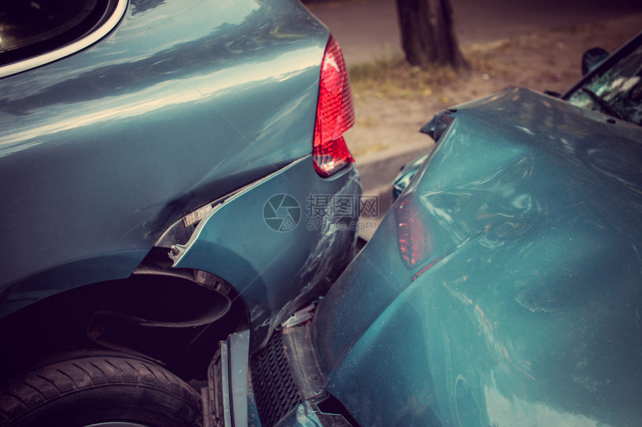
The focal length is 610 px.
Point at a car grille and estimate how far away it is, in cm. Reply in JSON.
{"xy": [273, 382], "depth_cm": 168.7}
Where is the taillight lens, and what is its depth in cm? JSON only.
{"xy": [333, 112], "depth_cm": 169.5}
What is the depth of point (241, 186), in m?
1.581
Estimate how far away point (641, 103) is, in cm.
208.7
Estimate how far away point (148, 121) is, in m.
1.423
